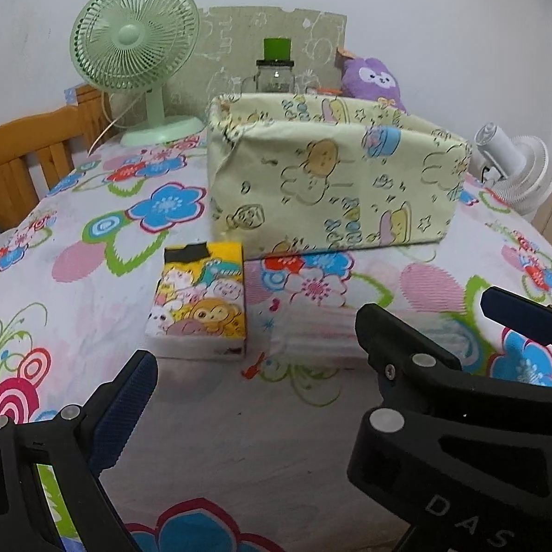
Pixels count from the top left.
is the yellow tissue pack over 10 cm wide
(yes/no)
No.
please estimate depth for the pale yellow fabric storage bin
16.6 cm.
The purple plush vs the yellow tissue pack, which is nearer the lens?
The yellow tissue pack.
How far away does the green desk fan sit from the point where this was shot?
30.2 cm.
